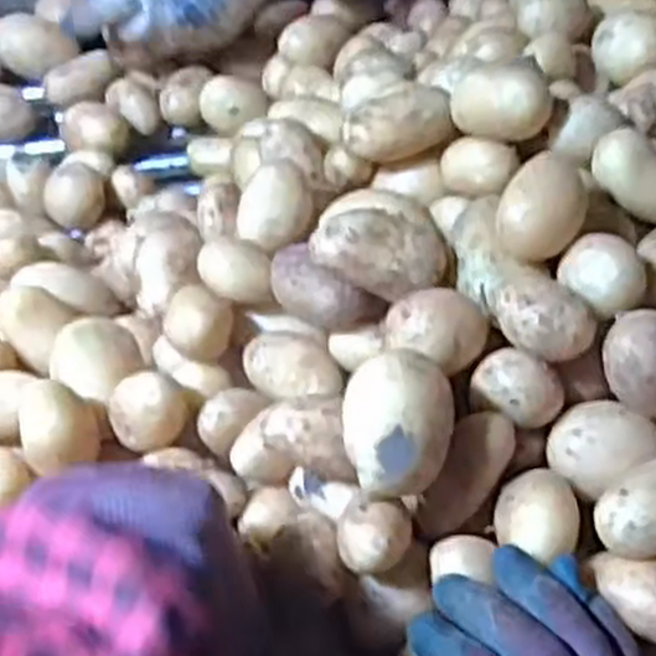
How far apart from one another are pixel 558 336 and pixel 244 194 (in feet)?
0.69

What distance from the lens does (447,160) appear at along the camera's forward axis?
1.830 ft

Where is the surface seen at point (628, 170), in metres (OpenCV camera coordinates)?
(0.152, -0.079, 0.494)

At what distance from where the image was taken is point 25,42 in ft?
2.75

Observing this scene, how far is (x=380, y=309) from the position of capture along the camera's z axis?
497mm

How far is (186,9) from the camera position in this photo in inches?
29.29

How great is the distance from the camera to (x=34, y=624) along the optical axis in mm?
286

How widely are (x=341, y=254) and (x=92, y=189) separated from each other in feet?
0.97

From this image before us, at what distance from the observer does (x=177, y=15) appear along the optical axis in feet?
2.44

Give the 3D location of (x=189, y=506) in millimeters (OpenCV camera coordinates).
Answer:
(-51, 67, 371)

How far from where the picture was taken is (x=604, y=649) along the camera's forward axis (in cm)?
38.9

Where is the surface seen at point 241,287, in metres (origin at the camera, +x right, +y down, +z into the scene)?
(-0.044, -0.020, 0.542)

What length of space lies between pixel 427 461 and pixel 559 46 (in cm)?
30.8

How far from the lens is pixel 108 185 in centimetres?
73.9

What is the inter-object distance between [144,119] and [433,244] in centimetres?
37.7

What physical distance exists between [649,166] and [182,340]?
0.25 meters

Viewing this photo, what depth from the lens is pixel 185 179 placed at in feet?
2.52
